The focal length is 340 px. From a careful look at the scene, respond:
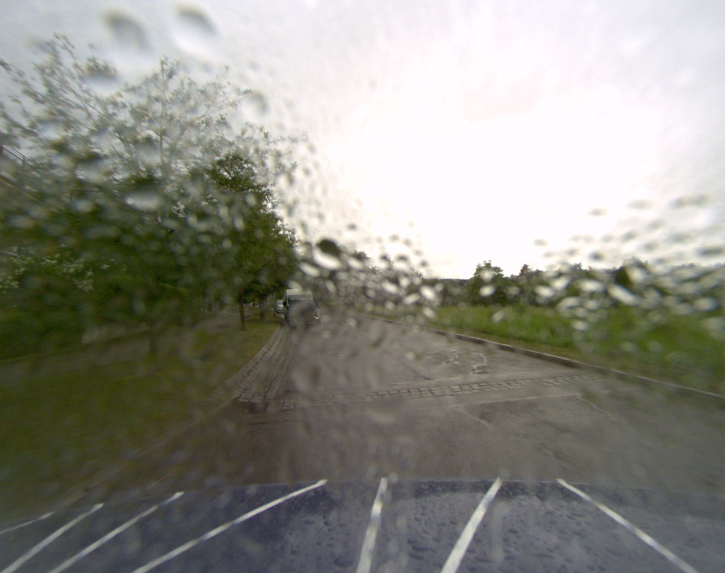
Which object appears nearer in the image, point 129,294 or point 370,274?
point 129,294

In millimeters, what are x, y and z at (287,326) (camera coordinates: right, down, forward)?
(-4549, 2507, 21563)

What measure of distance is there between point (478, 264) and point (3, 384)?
47.5m

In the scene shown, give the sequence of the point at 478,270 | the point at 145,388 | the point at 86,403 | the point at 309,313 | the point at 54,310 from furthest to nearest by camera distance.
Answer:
the point at 478,270 > the point at 309,313 > the point at 54,310 > the point at 145,388 > the point at 86,403

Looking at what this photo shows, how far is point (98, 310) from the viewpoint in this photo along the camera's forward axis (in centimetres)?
1250

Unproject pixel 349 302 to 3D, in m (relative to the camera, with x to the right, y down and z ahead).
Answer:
(-1.62, 2.45, 49.55)

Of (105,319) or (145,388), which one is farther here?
(105,319)

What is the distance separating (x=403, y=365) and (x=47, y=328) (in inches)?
372

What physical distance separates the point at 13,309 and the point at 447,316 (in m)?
17.0

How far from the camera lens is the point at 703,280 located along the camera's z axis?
149 feet

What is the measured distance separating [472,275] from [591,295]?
600 inches

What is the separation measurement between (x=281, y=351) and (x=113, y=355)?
459 centimetres

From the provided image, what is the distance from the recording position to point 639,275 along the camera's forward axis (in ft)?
145

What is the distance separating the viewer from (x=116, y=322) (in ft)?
42.8

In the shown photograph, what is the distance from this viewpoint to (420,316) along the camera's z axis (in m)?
21.1

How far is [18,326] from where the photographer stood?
28.9 ft

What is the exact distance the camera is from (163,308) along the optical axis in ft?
53.8

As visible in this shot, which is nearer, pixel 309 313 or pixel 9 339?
pixel 9 339

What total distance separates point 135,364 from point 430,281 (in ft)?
128

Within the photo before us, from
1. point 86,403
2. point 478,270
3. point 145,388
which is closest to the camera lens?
point 86,403

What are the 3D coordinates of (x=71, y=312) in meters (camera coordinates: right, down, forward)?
(-8.58, 0.81, 10.80)

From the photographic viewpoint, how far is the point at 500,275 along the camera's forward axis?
47.6 metres

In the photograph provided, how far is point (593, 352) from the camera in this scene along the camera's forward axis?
302 inches
